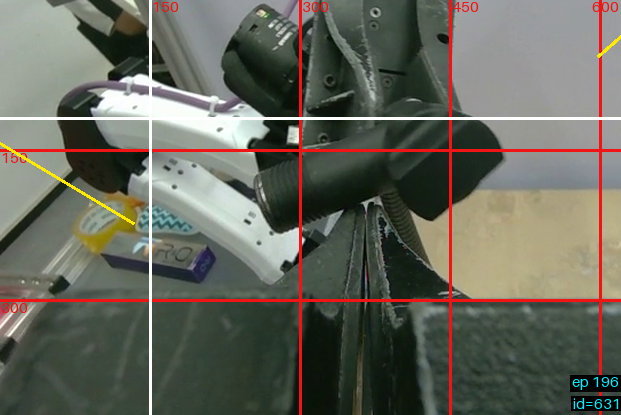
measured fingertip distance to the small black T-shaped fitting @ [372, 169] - 2 cm
